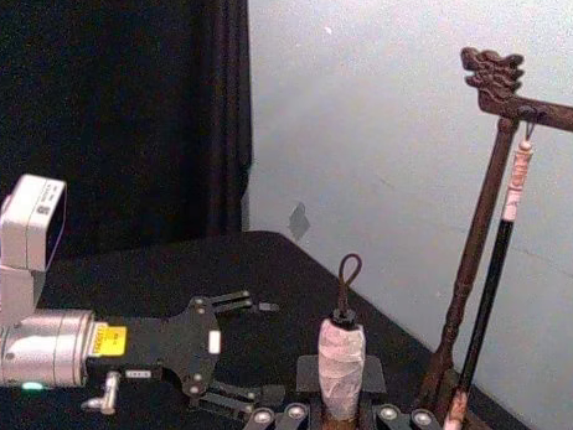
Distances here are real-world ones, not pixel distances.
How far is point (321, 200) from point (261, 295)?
0.186 m

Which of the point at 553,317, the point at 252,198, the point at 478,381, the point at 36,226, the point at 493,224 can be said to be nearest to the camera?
the point at 36,226

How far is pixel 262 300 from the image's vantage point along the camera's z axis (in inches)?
27.64

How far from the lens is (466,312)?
1.824ft

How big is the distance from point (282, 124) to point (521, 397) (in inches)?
22.36

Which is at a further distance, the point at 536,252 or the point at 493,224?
the point at 493,224

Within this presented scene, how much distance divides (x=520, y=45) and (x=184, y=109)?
25.69 inches

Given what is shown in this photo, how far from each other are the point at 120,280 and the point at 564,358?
0.588 m

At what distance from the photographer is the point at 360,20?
2.117ft

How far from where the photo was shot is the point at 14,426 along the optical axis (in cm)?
47.1

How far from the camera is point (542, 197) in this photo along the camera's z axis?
1.483ft

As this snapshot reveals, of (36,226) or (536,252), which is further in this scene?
(536,252)

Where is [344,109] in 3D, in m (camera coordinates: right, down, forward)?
(0.084, -0.153, 0.704)

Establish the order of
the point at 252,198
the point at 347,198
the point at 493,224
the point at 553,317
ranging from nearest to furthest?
the point at 553,317, the point at 493,224, the point at 347,198, the point at 252,198

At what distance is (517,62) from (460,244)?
0.291 meters

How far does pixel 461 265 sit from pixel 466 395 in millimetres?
96

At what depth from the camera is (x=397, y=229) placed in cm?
64.2

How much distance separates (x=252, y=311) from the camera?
1.403 ft

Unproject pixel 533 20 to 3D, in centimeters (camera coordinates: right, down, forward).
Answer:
(22.8, -18.0, 43.4)

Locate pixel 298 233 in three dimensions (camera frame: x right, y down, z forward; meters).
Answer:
(0.022, 0.033, 0.876)

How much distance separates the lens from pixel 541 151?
446mm

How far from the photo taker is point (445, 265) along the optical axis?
1.884 feet
